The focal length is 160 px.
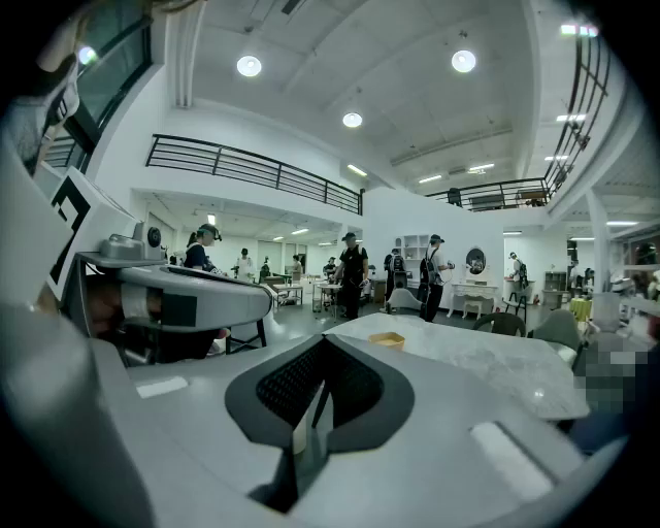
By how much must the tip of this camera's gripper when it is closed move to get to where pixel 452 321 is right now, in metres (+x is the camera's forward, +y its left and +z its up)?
(2.305, -2.439, -1.154)

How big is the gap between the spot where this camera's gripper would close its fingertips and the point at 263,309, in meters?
0.04

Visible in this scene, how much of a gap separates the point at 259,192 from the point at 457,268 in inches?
180.53

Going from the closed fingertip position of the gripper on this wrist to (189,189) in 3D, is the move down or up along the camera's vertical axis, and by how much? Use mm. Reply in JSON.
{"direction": "up", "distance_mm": 1379}

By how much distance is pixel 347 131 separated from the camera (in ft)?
14.63

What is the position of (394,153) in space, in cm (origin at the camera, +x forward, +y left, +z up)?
(544.4, -283.3, 437.8)

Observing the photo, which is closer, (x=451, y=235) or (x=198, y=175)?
(x=198, y=175)

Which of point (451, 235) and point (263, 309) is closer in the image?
point (263, 309)

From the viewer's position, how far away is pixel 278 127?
10.938ft

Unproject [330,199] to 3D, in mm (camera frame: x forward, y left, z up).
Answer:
(4417, -131, 1741)

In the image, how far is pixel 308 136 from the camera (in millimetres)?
3805

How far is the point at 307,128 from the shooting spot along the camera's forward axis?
3.67 m

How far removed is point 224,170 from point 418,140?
245.45 inches

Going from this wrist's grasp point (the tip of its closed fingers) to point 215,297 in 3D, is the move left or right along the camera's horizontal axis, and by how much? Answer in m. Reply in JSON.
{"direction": "left", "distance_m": 0.060}

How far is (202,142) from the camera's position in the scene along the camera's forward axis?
229.9 centimetres

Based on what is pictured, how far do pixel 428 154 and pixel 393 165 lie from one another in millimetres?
1654

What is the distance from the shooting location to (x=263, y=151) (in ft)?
10.64

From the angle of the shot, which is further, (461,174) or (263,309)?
(461,174)

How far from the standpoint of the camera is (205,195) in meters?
2.46

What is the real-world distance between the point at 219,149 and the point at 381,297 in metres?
5.14

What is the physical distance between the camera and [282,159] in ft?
11.63

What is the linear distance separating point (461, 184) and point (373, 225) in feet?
17.56

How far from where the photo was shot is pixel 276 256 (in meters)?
6.79

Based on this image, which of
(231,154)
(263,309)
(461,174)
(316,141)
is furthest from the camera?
(461,174)

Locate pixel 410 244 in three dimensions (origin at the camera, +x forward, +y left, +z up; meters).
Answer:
(3.627, -2.129, 0.347)

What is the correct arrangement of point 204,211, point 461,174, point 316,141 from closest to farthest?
point 204,211 → point 316,141 → point 461,174

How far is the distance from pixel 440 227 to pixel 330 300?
3116 millimetres
